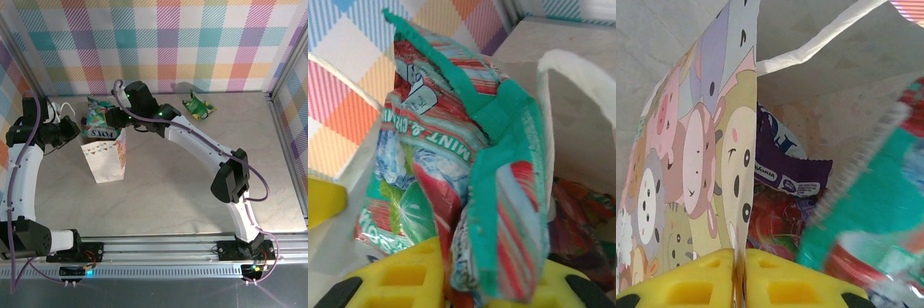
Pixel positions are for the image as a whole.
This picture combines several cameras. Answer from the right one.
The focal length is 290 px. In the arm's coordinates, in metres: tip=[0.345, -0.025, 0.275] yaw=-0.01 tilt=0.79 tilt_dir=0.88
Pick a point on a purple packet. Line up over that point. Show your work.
Purple packet: pixel (792, 170)
Going straight down, the gripper lands at: (685, 243)
Error right in the image ≈ 0.085 m
Error up in the image ≈ 0.038 m
Image right, in the arm's axes = (cos(yaw), sin(yaw)) = (cos(-0.01), sin(-0.01)) = (1.000, -0.010)
Image up, in the arm's axes = (-sin(yaw), cos(yaw)) = (0.010, 1.000)
Move = error right * image right + error up * image up = 0.085 * (1.000, -0.010) + 0.038 * (0.010, 1.000) = (0.085, 0.037) m
Target = tip + move = (0.345, -0.025) + (0.085, 0.037) = (0.430, 0.012) m
Distance to move = sqrt(0.085^2 + 0.037^2) = 0.093 m
Lined up already (within 0.02 m)? 0.093 >= 0.02, so no
